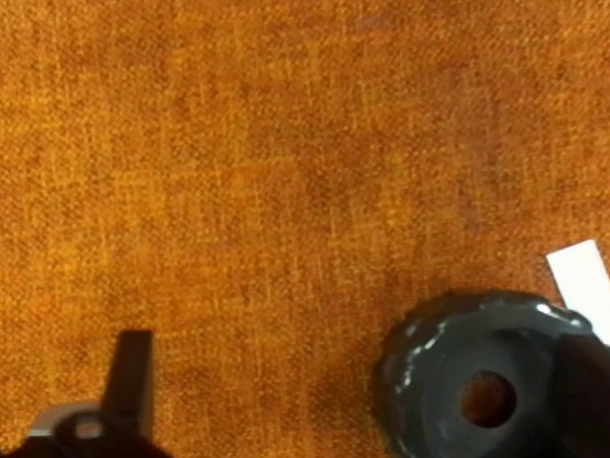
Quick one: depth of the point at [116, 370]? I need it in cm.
13.1 centimeters
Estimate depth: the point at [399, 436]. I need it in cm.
18.2 centimeters
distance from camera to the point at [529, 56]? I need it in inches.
8.4 inches
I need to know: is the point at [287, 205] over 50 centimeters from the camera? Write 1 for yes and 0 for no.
0
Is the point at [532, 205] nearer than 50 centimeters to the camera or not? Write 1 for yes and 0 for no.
1
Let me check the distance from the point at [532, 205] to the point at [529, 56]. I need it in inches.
1.6 inches
